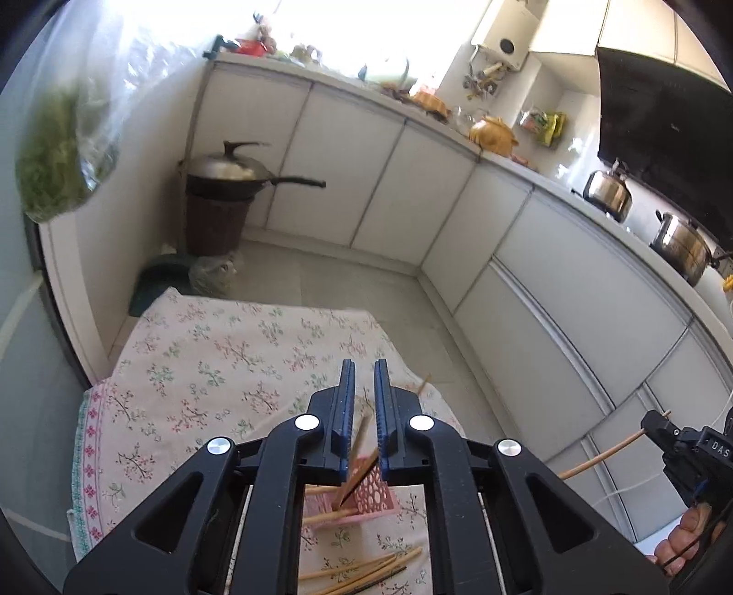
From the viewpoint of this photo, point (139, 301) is 65.3 centimetres away.
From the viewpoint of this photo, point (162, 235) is 81.4 centimetres away.
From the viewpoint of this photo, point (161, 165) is 62.4 centimetres away.
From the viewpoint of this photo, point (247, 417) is 34.3 centimetres away.
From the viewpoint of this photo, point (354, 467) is 26.8 centimetres away.
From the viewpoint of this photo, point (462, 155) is 110.5 centimetres away.
